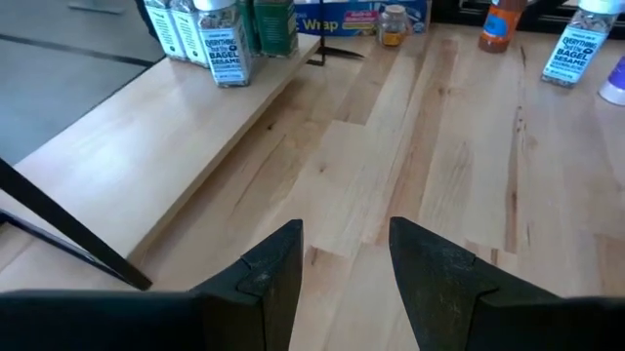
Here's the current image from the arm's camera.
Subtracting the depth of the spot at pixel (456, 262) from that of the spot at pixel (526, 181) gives 0.256 m.
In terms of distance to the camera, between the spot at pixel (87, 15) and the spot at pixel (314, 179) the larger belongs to the spot at pixel (87, 15).
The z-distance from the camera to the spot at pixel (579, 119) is 0.383 m.
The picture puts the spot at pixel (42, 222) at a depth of 0.274 m.
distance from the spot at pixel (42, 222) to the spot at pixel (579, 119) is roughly 0.583 m
